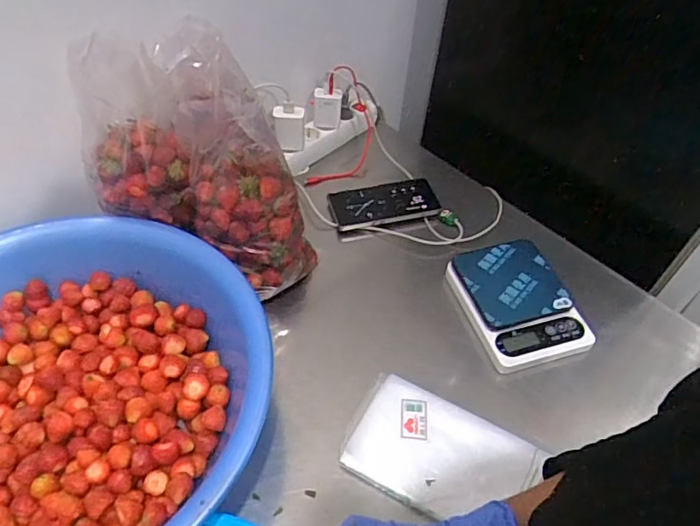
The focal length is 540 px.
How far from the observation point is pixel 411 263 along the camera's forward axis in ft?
2.636

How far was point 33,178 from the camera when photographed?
702 millimetres

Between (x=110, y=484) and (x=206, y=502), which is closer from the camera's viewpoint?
(x=206, y=502)

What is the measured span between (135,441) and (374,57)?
70.8 cm

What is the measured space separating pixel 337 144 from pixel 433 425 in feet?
1.698

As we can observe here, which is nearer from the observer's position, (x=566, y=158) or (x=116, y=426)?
(x=116, y=426)

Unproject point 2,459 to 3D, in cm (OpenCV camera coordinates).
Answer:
(-33.6, 19.0, 52.5)

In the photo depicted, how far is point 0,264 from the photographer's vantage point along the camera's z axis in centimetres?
61.6

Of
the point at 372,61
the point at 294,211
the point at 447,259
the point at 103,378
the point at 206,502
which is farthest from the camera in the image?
the point at 372,61

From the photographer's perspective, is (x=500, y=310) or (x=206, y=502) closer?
(x=206, y=502)

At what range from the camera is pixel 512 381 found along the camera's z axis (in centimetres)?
67.5

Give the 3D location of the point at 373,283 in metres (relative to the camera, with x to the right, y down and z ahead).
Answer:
(0.034, 0.030, 0.782)

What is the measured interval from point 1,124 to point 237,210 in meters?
0.305

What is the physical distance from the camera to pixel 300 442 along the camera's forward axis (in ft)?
1.984

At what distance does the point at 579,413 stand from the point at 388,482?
249mm

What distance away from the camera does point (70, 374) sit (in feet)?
1.891

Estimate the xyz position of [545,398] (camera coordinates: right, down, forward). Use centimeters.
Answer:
(23.8, 16.4, 66.0)

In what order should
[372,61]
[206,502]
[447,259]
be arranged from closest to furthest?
1. [206,502]
2. [447,259]
3. [372,61]

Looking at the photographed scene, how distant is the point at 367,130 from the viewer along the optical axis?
96.8 centimetres

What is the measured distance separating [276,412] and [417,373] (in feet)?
0.610

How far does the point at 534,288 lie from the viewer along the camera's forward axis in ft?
2.382

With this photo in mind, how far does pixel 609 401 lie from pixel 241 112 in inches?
21.28

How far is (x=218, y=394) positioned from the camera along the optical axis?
1.886 feet
